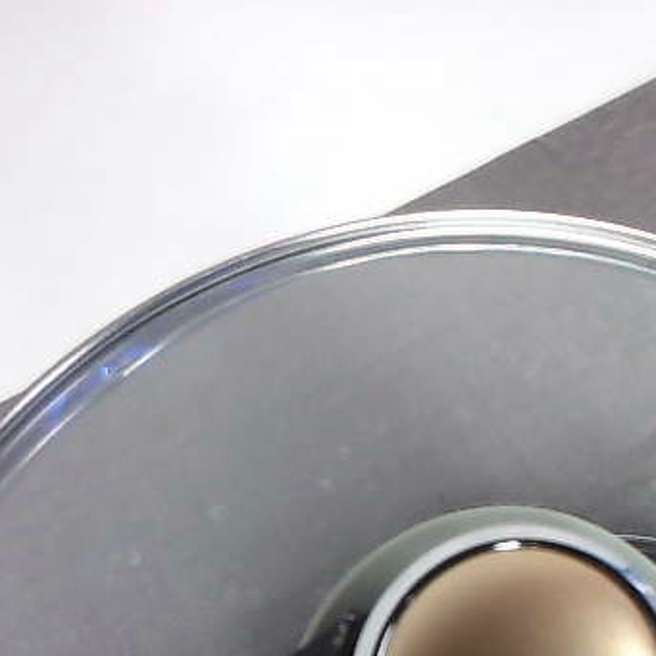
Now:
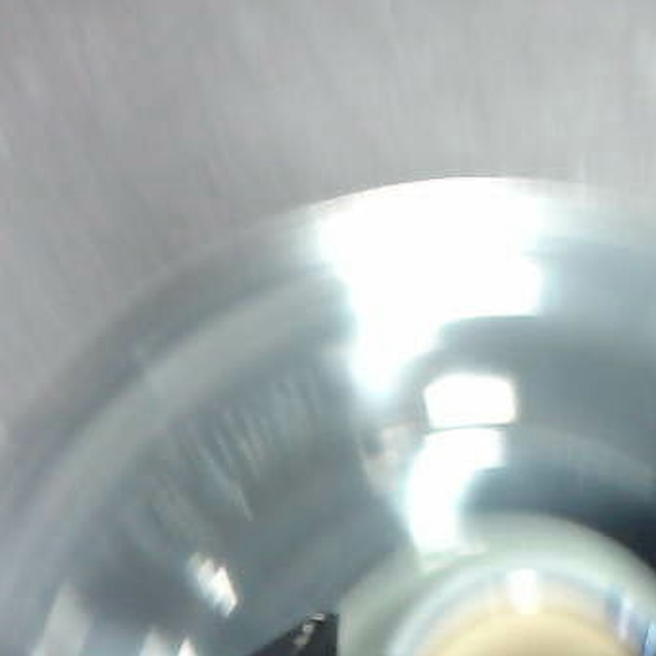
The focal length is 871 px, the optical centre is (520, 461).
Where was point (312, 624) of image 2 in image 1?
on the gripper
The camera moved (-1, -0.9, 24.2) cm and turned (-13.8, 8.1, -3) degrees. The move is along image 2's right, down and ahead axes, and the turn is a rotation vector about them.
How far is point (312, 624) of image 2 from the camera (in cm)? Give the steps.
Same point in image 1: it moves with the camera, so can't triangulate
Depth ≈ 12.5 cm
